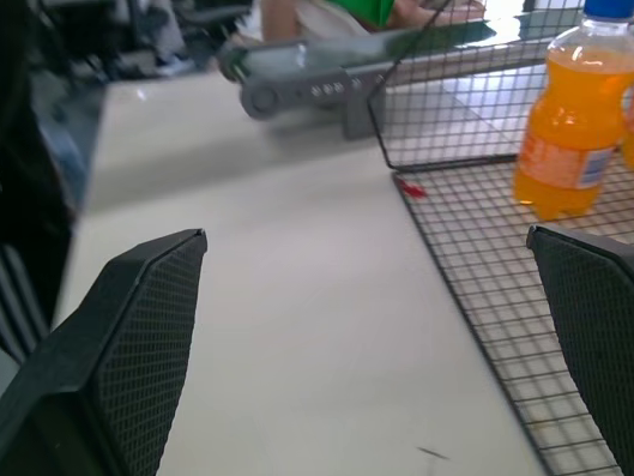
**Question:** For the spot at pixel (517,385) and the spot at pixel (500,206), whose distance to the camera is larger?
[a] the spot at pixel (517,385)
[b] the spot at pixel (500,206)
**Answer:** [b] the spot at pixel (500,206)

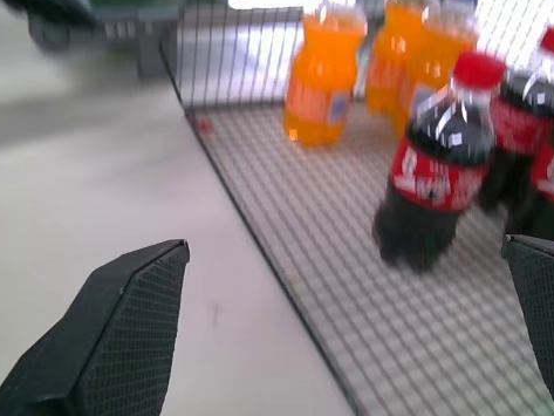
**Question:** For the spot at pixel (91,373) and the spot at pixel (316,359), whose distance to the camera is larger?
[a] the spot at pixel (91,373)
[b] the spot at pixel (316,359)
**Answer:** [b] the spot at pixel (316,359)

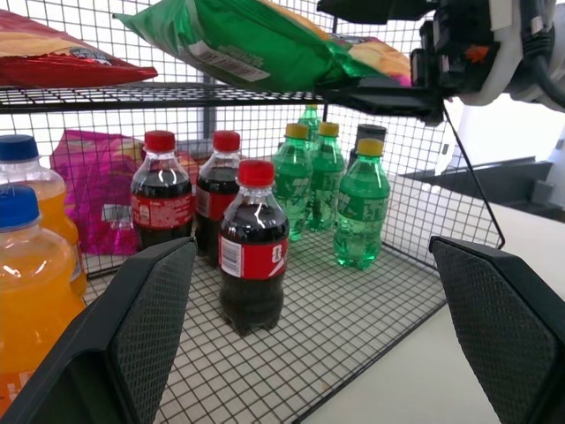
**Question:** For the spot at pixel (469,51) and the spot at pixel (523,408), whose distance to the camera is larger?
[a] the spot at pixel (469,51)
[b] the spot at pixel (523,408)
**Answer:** [a] the spot at pixel (469,51)

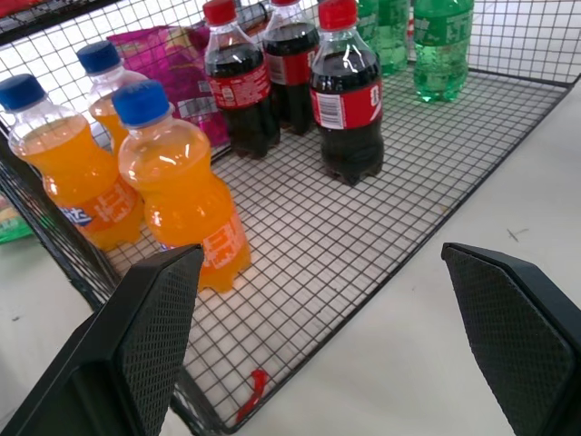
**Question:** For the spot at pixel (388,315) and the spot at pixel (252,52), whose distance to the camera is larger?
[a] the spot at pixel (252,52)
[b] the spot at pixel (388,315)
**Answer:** [a] the spot at pixel (252,52)

